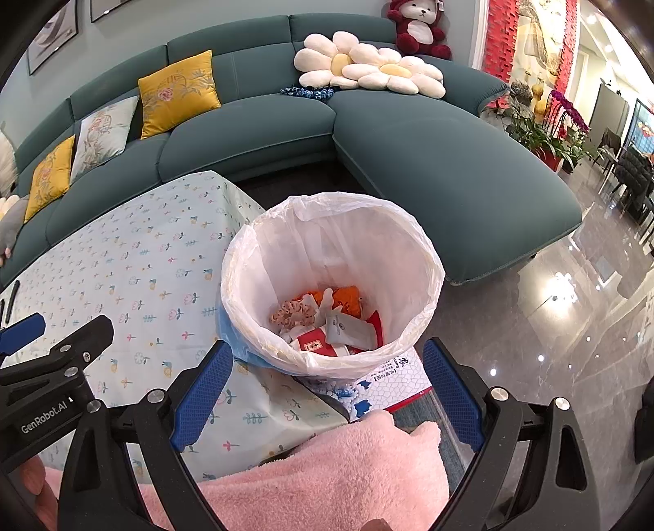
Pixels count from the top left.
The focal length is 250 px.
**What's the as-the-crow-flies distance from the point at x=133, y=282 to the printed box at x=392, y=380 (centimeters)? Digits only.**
49.5

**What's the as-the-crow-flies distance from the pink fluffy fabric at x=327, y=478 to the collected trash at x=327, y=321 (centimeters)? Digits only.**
29.9

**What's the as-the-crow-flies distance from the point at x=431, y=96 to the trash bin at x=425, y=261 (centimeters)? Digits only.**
113.3

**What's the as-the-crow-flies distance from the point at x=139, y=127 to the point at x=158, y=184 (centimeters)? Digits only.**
55.2

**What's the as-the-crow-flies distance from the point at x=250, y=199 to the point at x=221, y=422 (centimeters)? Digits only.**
49.5

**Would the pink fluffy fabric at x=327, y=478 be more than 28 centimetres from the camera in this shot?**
No

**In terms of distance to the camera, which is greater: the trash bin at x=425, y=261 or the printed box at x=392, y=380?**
printed box

